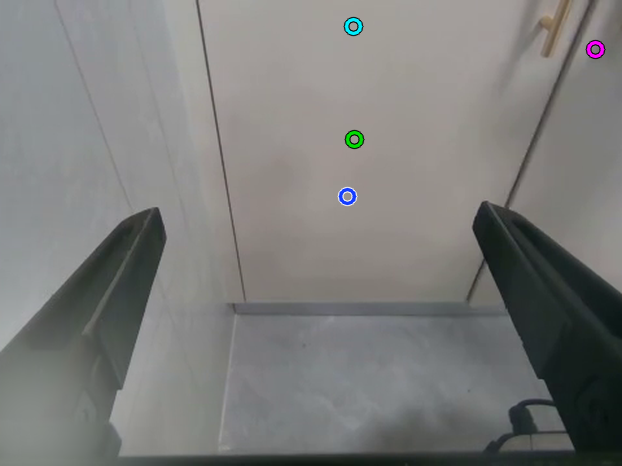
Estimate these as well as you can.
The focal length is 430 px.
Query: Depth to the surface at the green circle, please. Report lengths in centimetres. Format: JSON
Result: {"estimate_cm": 53.3}
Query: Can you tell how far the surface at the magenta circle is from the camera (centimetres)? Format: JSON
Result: {"estimate_cm": 48.3}
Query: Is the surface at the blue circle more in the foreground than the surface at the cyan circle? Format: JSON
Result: {"estimate": false}
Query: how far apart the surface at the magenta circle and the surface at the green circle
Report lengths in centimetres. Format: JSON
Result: {"estimate_cm": 28.0}
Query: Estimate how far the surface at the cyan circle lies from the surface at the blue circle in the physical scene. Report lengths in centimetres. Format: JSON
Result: {"estimate_cm": 22.8}
